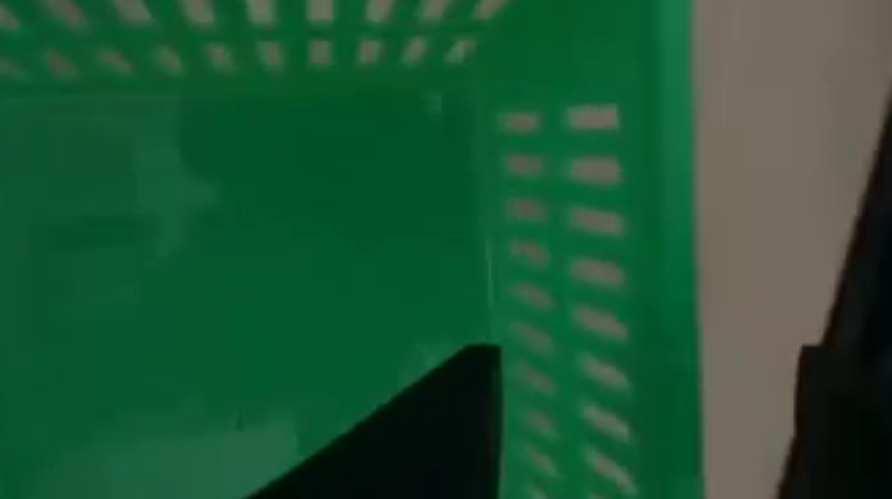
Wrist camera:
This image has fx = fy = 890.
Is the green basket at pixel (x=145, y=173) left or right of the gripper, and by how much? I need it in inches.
Should be 3.3 inches left.
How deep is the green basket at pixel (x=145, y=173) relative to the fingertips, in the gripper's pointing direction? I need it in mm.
Something like 48 millimeters.
